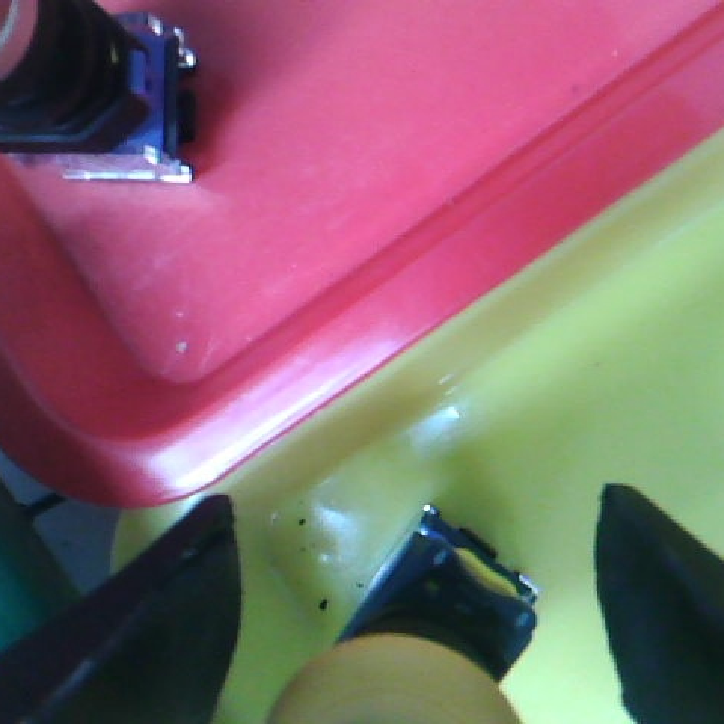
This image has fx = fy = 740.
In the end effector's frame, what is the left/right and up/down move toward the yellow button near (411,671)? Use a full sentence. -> Lining up the fingers on the yellow button near (411,671) means moving them 3 millimeters left and 4 millimeters down.
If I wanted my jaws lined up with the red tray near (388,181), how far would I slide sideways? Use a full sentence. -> Relative to the jaws, the side-to-side position of the red tray near (388,181) is 8 millimeters left.
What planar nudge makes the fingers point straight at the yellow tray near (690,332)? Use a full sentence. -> The planar move that aligns the end effector with the yellow tray near (690,332) is 60 millimeters right and 16 millimeters up.
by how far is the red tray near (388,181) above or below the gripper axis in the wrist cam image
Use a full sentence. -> Aligning the fingers with the red tray near (388,181), as seen in the wrist camera, takes a vertical move of 46 millimeters up.
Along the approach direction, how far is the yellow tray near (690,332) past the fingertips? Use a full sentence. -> For the fingertips to be even with the yellow tray near (690,332), the arm must advance 57 millimeters.
